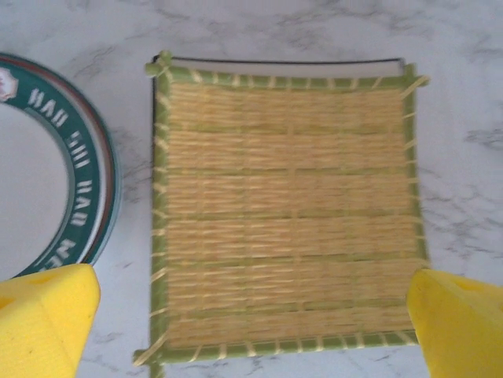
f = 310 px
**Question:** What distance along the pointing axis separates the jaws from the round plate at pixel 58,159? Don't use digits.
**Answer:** twelve centimetres

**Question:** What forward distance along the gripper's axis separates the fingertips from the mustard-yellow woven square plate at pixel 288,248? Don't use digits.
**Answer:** eleven centimetres

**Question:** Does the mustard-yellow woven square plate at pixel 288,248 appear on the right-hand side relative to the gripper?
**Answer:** yes

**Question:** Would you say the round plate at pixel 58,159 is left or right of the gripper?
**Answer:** left

